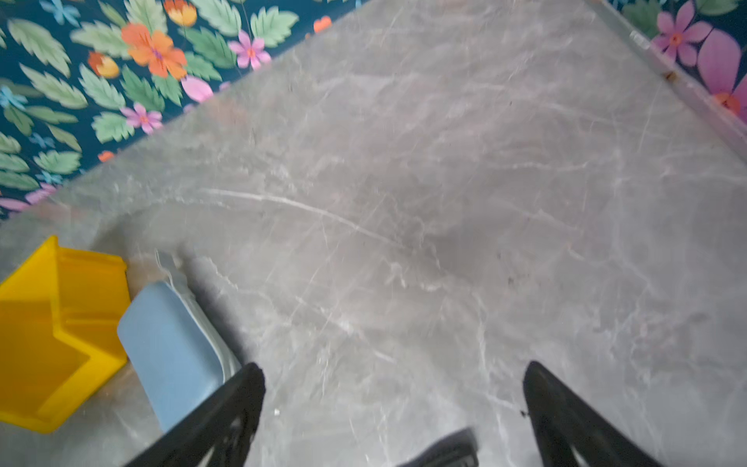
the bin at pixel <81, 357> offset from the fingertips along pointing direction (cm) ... 14
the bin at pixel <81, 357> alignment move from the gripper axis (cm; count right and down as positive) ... -34, 16
